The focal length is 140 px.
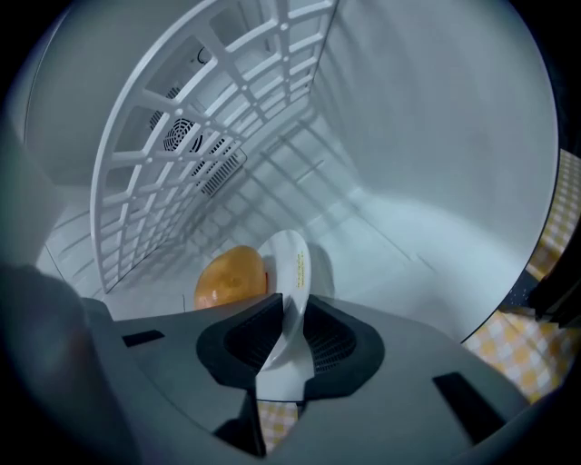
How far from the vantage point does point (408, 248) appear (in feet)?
0.30

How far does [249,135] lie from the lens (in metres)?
0.15

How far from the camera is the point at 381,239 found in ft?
0.39

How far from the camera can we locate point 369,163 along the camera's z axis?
152mm

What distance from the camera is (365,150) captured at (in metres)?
0.14

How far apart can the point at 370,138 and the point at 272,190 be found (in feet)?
0.50

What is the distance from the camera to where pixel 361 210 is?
0.573 feet

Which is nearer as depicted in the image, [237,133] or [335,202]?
[237,133]

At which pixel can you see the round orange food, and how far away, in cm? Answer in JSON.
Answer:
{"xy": [228, 277], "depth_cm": 11.1}

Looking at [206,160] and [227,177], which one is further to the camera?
[227,177]

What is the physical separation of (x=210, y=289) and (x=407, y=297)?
0.512 feet

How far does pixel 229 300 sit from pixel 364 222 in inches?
6.51

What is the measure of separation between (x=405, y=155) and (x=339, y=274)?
124 mm

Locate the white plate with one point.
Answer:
(289, 273)

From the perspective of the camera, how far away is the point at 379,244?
0.12 m

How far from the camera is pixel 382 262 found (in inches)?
3.98

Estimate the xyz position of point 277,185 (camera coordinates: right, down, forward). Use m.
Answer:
(-0.023, -0.068, 0.210)

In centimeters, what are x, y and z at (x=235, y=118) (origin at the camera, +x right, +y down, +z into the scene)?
(-5.0, -9.8, 9.7)
